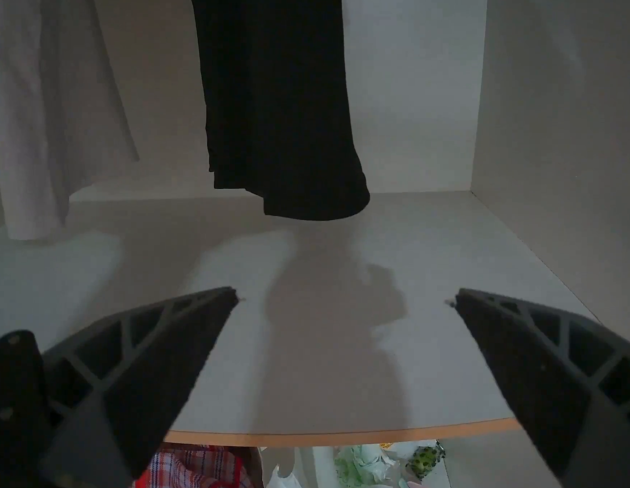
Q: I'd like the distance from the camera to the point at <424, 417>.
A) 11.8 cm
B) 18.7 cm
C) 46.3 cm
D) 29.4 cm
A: D)
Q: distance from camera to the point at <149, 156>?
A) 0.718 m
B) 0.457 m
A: A)
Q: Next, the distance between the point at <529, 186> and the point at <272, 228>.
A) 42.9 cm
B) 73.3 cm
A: A)
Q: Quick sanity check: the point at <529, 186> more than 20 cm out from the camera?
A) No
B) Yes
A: B)
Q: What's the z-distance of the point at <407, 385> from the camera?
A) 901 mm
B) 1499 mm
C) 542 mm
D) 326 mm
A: D)
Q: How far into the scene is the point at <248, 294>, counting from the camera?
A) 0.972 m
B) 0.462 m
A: B)
